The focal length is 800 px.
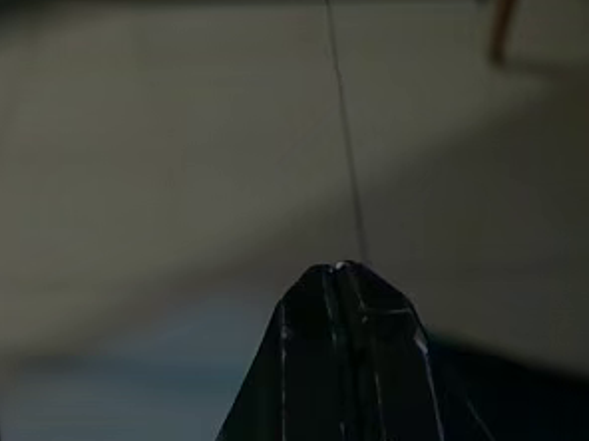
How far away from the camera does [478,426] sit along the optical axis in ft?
0.240

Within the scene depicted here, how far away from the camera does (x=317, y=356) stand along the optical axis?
8.1 cm

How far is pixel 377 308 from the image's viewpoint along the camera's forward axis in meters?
0.087

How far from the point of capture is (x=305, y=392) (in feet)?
0.257

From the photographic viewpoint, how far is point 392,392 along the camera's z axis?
7.6 cm

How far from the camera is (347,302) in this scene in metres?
0.089
